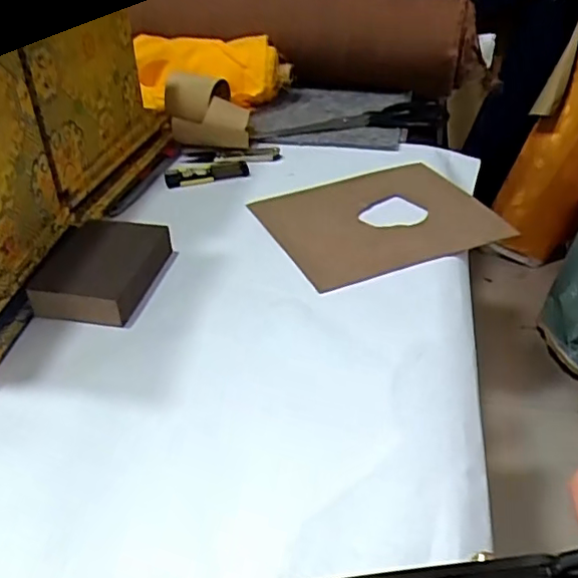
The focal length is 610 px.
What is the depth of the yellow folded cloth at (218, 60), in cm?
74.5
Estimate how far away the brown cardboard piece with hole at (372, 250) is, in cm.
54.7
